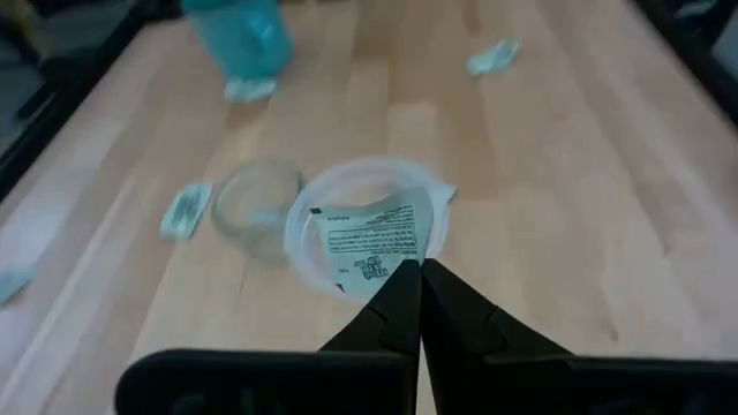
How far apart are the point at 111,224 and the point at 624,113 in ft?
1.602

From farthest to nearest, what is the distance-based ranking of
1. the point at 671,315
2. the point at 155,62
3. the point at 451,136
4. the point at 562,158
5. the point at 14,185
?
the point at 155,62
the point at 14,185
the point at 451,136
the point at 562,158
the point at 671,315

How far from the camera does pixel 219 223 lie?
334 mm

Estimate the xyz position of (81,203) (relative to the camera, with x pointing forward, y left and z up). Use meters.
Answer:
(0.379, 0.299, 0.008)

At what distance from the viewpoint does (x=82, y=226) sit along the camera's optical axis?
0.359m

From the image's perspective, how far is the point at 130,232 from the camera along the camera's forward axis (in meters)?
0.344

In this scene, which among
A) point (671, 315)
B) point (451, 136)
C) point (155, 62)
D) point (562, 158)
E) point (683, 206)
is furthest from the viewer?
point (155, 62)

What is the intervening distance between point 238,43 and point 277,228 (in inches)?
9.39

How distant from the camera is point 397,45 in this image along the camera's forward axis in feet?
1.511

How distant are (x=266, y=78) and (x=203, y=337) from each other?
12.33 inches

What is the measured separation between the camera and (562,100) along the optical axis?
0.356 m

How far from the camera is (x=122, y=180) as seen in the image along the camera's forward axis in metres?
0.391

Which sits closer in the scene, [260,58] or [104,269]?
[104,269]

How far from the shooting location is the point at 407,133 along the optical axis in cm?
36.3

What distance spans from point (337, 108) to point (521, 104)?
0.618 ft

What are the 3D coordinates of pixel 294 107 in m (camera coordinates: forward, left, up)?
(0.418, 0.087, 0.116)

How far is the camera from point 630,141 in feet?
1.027

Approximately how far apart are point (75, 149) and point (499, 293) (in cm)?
49.5

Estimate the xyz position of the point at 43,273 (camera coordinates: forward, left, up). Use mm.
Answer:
(330, 294, -56)

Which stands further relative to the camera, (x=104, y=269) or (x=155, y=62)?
(x=155, y=62)

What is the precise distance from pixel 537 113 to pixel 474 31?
163 millimetres

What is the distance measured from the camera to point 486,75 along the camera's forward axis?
39.6 cm

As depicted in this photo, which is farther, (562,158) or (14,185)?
(14,185)
